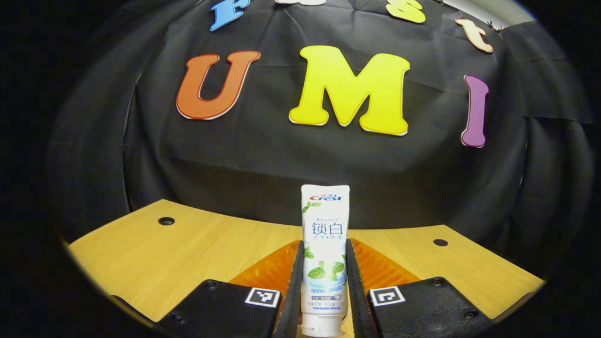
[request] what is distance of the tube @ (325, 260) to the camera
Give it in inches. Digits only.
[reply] 4.3
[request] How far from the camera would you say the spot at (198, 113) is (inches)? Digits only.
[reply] 19.6
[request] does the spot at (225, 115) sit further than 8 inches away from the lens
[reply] Yes.
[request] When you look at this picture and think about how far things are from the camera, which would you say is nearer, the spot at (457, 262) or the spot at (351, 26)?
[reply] spot at (457, 262)
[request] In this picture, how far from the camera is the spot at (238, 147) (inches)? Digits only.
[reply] 19.6
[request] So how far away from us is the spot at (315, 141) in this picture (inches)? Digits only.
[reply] 18.9
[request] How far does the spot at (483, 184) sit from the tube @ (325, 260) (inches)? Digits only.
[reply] 28.7
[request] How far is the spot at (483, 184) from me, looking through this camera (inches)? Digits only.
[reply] 17.2
